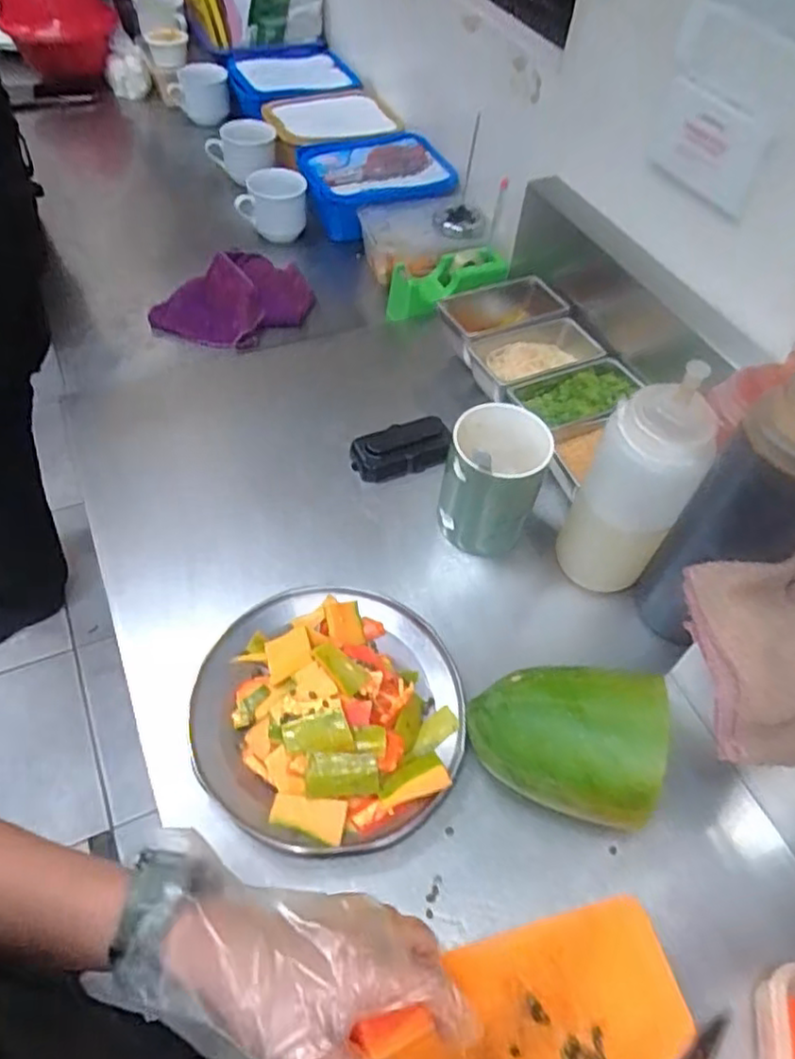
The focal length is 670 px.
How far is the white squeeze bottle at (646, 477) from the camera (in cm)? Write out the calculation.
Edge pixels: (708, 365), (572, 582)
Physical size ≈ 20.4 cm
Apparent size = √((708 - 572)² + (582 - 365)²) = 256 px
Distance from the camera = focal length × physical size / apparent size = 670 × 20.4 / 256 = 53.4 cm
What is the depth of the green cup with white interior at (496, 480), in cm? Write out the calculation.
Edge pixels: (518, 406), (461, 552)
Physical size ≈ 14.4 cm
Apparent size = √((518 - 461)² + (552 - 406)²) = 157 px
Distance from the camera = focal length × physical size / apparent size = 670 × 14.4 / 157 = 61.5 cm
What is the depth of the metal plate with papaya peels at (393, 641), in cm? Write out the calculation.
Edge pixels: (188, 723), (465, 723)
Physical size ≈ 20.6 cm
Apparent size = 465 - 188 = 277 px
Distance from the camera = focal length × physical size / apparent size = 670 × 20.6 / 277 = 49.8 cm
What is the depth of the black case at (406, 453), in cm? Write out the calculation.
Edge pixels: (350, 463), (450, 436)
Physical size ≈ 10.6 cm
Apparent size = √((450 - 350)² + (463 - 436)²) = 104 px
Distance from the camera = focal length × physical size / apparent size = 670 × 10.6 / 104 = 68.3 cm
